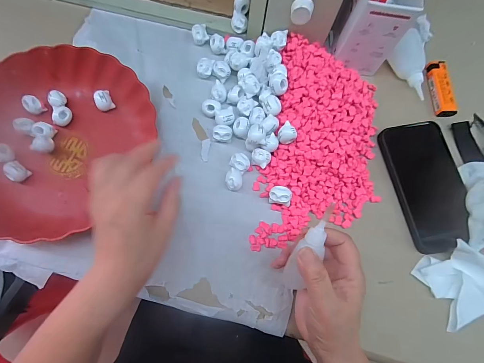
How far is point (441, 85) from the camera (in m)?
0.373
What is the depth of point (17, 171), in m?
0.330
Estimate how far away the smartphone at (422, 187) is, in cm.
34.1
